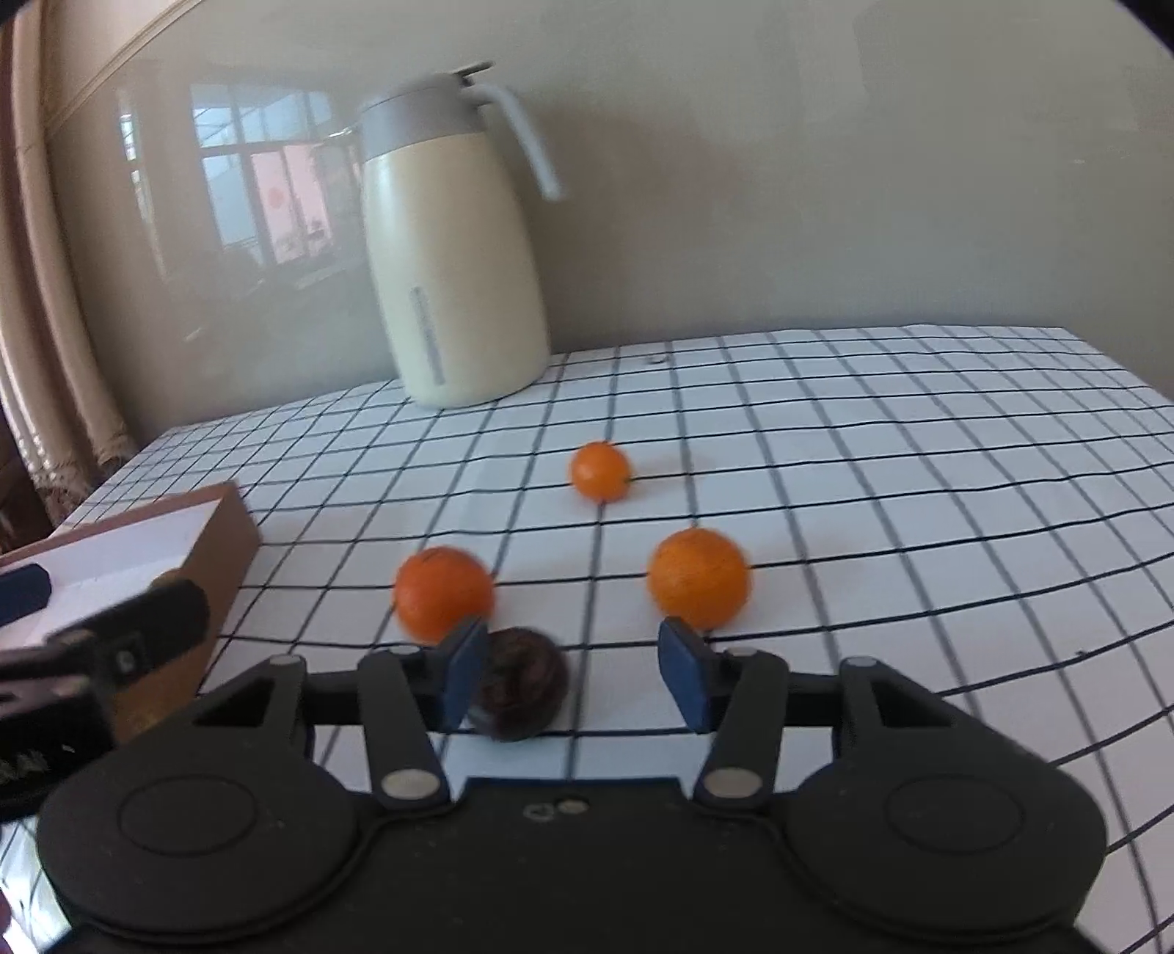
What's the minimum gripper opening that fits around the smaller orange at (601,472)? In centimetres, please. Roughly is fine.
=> ~3 centimetres.
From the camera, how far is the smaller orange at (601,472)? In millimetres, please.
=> ~275 millimetres.
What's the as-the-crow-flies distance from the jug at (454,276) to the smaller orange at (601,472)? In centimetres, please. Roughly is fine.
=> ~21 centimetres.
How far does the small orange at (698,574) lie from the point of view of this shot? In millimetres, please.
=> ~189 millimetres.
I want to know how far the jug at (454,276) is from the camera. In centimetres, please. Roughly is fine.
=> ~37 centimetres.
